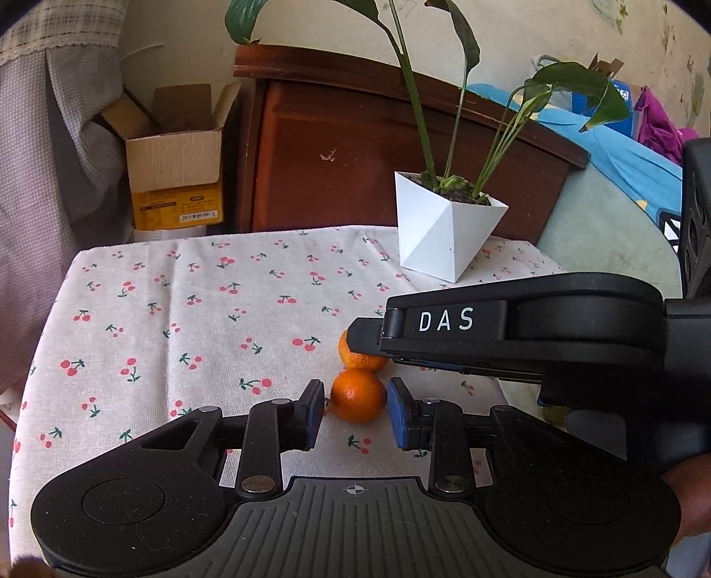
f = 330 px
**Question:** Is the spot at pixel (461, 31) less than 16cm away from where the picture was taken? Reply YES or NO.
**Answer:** NO

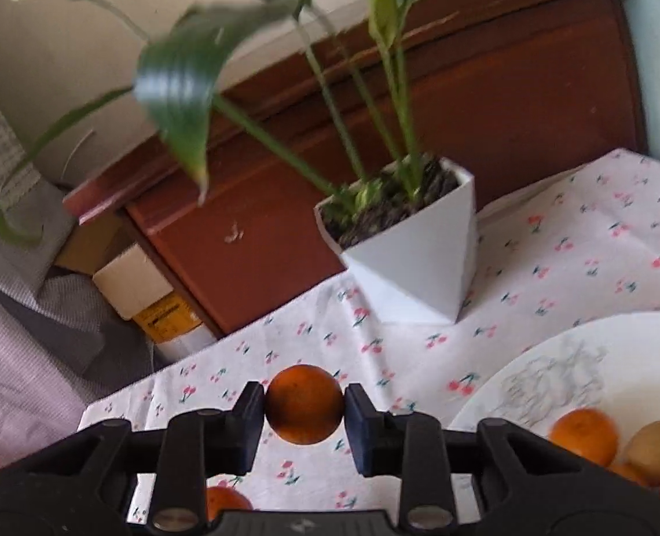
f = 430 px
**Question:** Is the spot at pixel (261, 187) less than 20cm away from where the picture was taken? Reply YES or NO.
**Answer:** NO

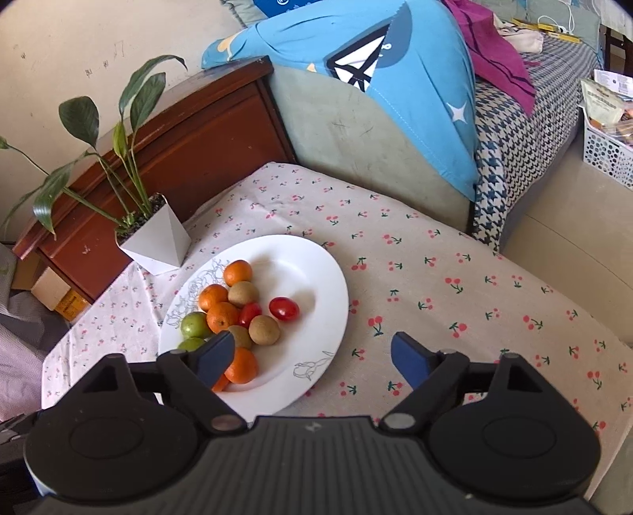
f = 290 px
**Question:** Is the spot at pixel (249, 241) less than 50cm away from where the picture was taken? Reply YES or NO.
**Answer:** YES

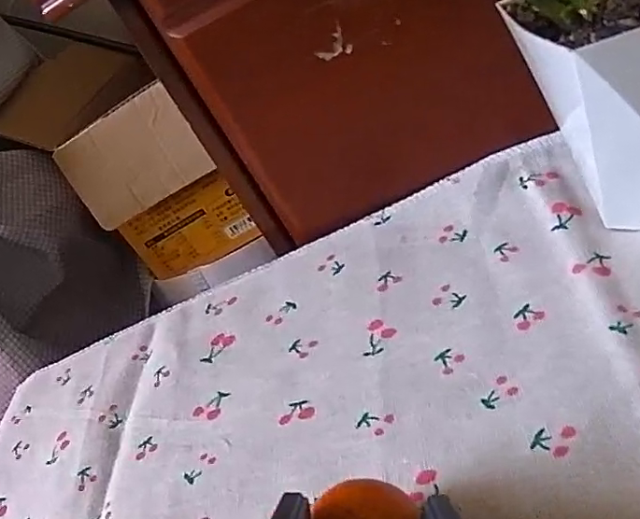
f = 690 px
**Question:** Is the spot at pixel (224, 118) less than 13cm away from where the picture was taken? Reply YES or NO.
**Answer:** NO

